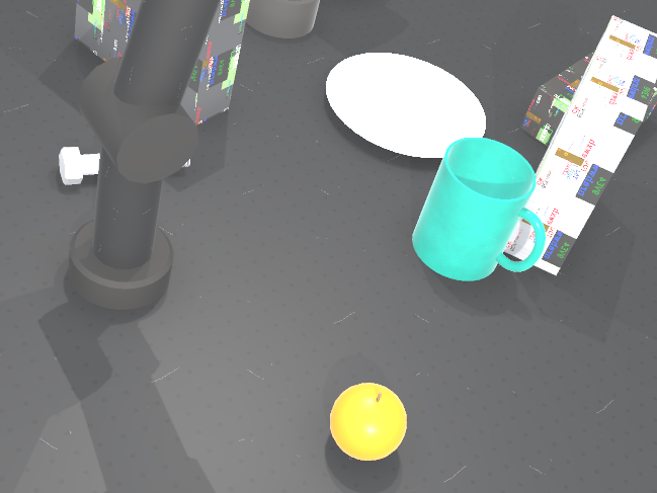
Q: In terms of distance from the camera, does the plate near (404, 103) exceed the box near (590, 140)?
A: No B: Yes
A: B
Q: depth check: pixel (289, 6) vs pixel (608, 144), which is farther
A: pixel (608, 144) B: pixel (289, 6)
A: B
Q: Compute the depth of pixel (180, 45) in camera coordinates.
A: 0.366 m B: 0.712 m
A: B
